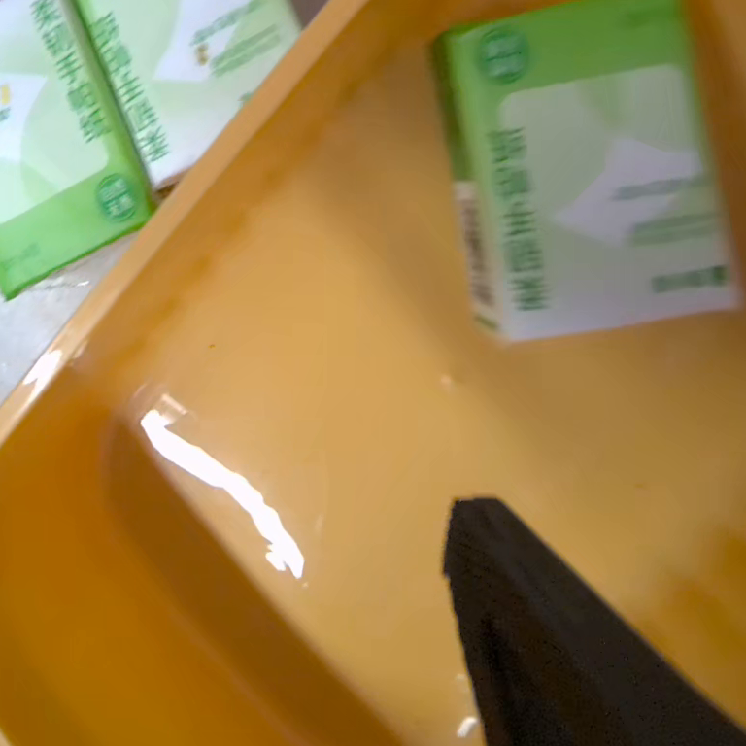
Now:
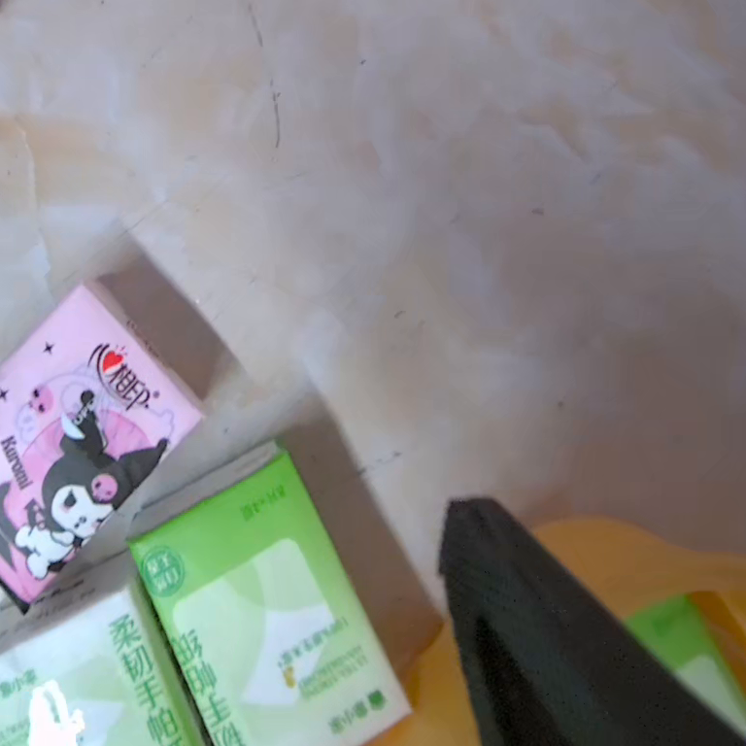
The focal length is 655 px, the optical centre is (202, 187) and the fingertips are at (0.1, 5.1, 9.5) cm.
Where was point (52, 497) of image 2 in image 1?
out of view
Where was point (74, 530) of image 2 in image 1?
out of view
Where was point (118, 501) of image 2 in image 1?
out of view
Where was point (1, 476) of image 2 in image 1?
out of view
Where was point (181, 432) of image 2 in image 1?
out of view
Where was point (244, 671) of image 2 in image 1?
[158, 49]
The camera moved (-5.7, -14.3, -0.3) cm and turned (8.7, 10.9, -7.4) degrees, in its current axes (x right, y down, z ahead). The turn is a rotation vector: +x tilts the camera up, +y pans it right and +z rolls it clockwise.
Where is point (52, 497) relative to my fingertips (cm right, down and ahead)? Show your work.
Same point in image 1: out of view, so can't triangulate
Depth by eye ~ 19.2 cm
Right of the camera ~ -4.4 cm
Down from the camera ~ 8.5 cm
From the fingertips = (right, down, depth) - fingertips = (-4.4, 8.5, 19.2) - (0.1, 5.1, 9.5) = (-4.5, 3.4, 9.7) cm
Would the fingertips close on that exact spot? no
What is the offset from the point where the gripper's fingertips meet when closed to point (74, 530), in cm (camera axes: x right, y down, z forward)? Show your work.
Same point in image 1: out of view, so can't triangulate
Depth by eye ~ 19.3 cm
Right of the camera ~ -3.8 cm
Down from the camera ~ 9.5 cm
From the fingertips = (right, down, depth) - fingertips = (-3.8, 9.5, 19.3) - (0.1, 5.1, 9.5) = (-3.9, 4.4, 9.8) cm
Would the fingertips close on that exact spot? no
